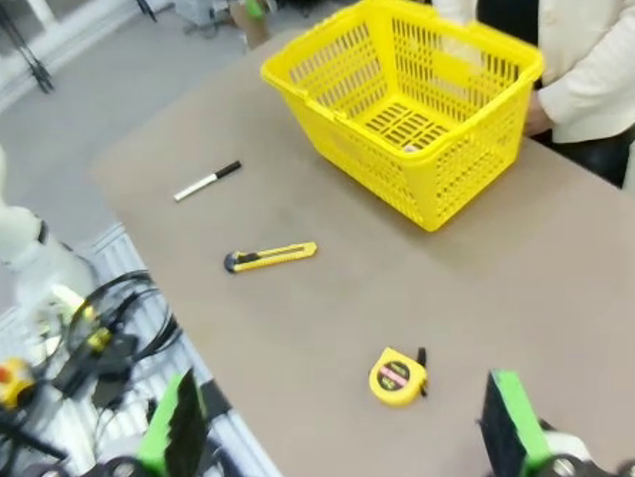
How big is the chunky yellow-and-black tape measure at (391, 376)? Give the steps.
True size: about 6.6 cm
Edge pixels: (372, 370), (426, 389)
Size in pixels = sqrt((426 - 372)^2 + (389 - 370)^2) = 57 px
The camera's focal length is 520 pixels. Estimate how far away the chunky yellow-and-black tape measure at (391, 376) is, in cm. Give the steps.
Depth = focal length * true size / size in pixels = 520 * 6.6 / 57 = 60.2 cm
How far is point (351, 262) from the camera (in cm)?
72.3
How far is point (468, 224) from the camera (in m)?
0.710
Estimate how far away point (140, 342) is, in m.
0.906
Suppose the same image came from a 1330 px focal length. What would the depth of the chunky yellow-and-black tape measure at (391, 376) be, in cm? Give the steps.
Depth = focal length * true size / size in pixels = 1330 * 6.6 / 57 = 154.0 cm
